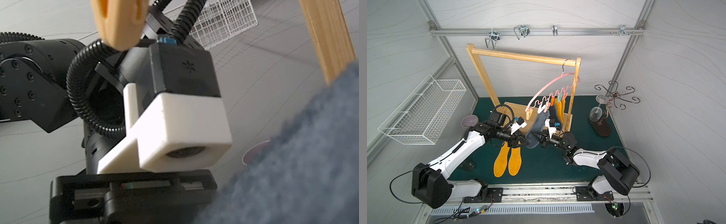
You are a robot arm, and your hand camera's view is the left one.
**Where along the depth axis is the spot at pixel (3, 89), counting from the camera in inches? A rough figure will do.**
The spot at pixel (3, 89) sits about 9 inches away.

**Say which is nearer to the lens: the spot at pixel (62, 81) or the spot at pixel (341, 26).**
The spot at pixel (62, 81) is nearer.

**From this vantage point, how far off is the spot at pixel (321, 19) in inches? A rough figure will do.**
I'd say 15 inches.

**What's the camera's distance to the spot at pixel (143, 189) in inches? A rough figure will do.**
That's 6 inches.

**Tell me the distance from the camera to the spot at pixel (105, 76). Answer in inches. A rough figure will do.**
Roughly 7 inches from the viewpoint.

